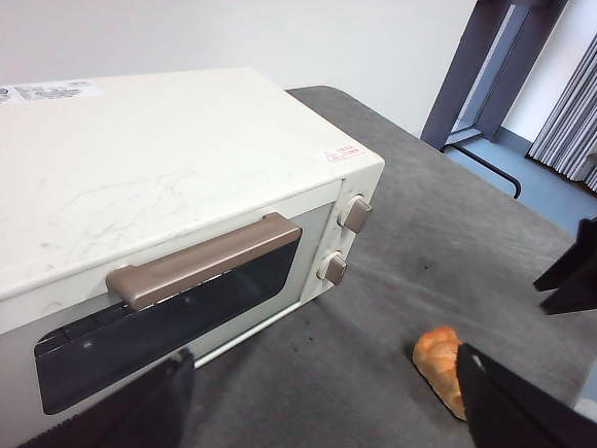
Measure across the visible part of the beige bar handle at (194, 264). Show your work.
Physical size: about 13.3 cm
Edges: (116, 293), (298, 227)
Size in the image = sqrt((298 - 116)^2 + (293 - 227)^2) = 194 px
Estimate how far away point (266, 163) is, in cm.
38.1
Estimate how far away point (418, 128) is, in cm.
172.5
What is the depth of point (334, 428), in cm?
45.1
